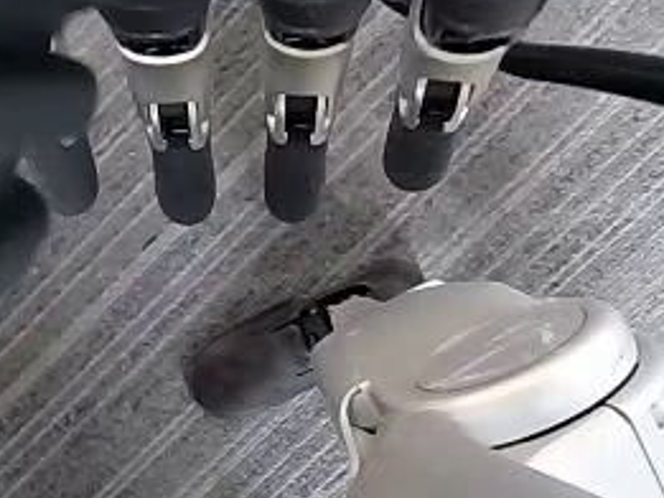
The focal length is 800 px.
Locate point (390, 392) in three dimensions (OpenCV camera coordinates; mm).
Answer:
(18, 46, 257)

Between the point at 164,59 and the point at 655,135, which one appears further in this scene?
the point at 655,135

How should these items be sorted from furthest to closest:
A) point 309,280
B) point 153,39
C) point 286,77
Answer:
1. point 309,280
2. point 286,77
3. point 153,39

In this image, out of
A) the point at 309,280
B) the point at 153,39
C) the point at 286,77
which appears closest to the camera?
the point at 153,39

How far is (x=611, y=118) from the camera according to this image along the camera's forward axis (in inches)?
24.29

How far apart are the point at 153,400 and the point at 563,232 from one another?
336mm

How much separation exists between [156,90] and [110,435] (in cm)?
47.2

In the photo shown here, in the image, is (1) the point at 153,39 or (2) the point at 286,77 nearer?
(1) the point at 153,39

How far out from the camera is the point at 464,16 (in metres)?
0.149

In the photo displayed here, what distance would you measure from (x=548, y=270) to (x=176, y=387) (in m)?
0.296

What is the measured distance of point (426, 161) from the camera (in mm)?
228

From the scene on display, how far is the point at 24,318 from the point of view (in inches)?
23.95

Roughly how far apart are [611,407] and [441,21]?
0.441 feet

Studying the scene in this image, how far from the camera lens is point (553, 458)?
229mm

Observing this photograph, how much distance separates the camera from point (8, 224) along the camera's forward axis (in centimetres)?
6.3

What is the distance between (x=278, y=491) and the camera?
62.1cm

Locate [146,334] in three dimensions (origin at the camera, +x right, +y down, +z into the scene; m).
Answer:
(-0.146, 0.067, 0.611)

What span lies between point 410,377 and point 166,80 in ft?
0.405

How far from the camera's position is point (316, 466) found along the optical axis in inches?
24.43

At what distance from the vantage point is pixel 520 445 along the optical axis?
0.232 m

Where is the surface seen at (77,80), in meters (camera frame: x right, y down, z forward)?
(-0.023, -0.015, 0.070)

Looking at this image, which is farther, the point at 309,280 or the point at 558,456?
the point at 309,280

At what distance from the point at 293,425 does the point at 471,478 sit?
41.9cm
